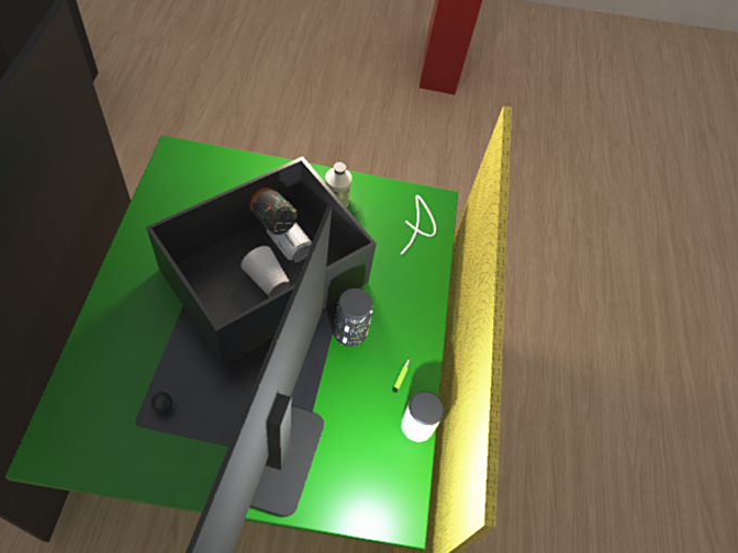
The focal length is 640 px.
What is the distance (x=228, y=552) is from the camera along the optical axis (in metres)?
1.104

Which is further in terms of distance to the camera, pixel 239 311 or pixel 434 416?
pixel 239 311

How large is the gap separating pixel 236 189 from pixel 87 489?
27.39 inches

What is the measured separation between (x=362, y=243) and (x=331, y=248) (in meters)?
0.164

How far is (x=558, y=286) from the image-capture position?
2.607m

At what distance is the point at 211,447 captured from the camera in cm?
132.3

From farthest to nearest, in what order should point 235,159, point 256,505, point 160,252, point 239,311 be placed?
point 235,159
point 239,311
point 160,252
point 256,505

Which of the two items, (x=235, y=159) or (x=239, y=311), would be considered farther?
(x=235, y=159)

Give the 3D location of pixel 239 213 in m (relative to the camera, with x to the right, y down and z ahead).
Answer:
(-0.311, -0.152, 1.547)

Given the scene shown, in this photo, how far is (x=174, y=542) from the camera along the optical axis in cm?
194.8

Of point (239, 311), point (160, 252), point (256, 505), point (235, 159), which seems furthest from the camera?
point (235, 159)

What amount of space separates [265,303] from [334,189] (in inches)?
16.54

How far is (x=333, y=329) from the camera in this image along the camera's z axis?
149.6 cm

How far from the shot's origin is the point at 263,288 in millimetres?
1479

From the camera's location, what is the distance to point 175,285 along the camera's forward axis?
144.3 cm

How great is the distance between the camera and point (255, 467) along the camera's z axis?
1.118 metres

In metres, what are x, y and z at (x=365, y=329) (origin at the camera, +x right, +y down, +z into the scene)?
(-0.009, 0.118, 1.422)

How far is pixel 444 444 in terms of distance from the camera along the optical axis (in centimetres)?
145.9

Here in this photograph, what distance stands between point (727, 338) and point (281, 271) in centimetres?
199.3

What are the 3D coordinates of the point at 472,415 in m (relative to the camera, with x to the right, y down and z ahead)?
(0.198, 0.265, 1.215)

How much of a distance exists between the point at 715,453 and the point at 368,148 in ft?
6.087

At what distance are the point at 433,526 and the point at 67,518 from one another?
119.9 cm
